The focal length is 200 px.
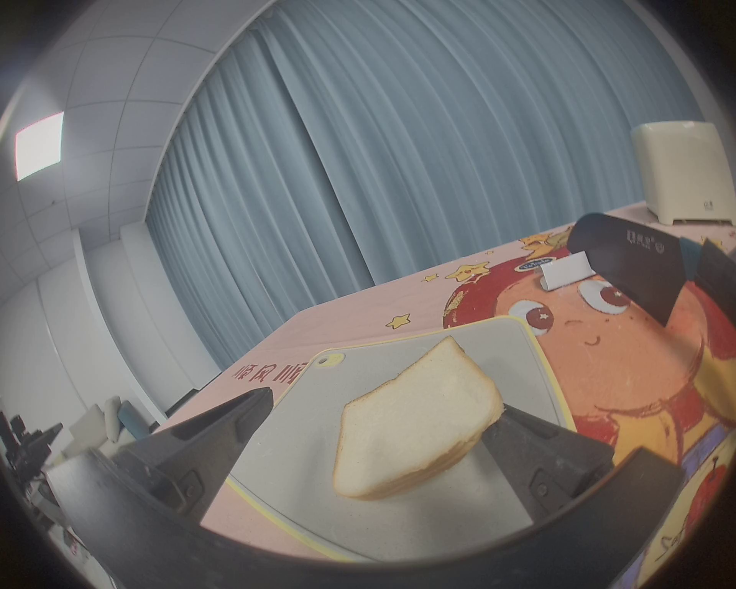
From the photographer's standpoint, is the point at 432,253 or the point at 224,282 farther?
the point at 224,282

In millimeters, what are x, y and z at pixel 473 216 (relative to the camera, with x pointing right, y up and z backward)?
(461, 336, -772)

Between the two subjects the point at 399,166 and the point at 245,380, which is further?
the point at 399,166

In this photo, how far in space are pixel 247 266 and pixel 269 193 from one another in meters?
0.601

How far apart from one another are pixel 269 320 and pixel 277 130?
1341mm

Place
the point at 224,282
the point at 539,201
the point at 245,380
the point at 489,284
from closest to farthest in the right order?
the point at 489,284, the point at 245,380, the point at 539,201, the point at 224,282

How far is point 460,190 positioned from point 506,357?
0.841 meters

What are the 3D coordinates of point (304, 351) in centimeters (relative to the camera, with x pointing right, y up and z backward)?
(-10.5, -9.7, -31.7)

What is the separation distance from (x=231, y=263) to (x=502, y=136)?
1907 mm

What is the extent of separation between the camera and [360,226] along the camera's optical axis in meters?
0.941

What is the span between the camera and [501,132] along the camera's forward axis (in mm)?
578

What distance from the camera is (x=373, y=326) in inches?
11.52

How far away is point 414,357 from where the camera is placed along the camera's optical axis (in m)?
0.183

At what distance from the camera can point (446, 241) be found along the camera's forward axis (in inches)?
33.83

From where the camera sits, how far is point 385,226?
0.933 m

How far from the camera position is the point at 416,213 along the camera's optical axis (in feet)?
2.913

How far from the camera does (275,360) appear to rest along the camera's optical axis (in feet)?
1.102

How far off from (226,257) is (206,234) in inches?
13.20

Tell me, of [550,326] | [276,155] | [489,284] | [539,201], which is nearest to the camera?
[550,326]

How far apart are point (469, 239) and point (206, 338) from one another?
314.3 cm

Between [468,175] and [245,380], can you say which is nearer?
[245,380]

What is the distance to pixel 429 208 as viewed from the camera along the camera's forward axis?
2.734 ft

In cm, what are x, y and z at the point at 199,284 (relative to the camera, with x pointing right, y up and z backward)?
(-182.1, 10.5, -176.2)
